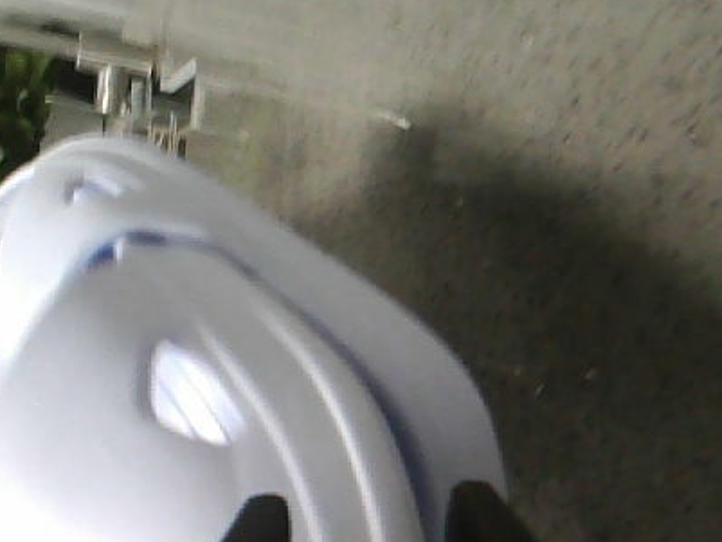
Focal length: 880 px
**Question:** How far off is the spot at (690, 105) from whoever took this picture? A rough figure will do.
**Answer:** 21 cm

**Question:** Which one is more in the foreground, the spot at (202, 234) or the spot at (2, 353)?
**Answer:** the spot at (202, 234)

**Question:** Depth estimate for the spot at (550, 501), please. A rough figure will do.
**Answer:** 24 cm

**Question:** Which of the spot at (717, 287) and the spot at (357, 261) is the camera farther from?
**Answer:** the spot at (357, 261)

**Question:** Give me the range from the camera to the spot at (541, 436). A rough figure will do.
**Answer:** 25 cm

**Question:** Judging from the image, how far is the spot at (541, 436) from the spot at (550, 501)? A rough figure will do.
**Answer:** 2 cm

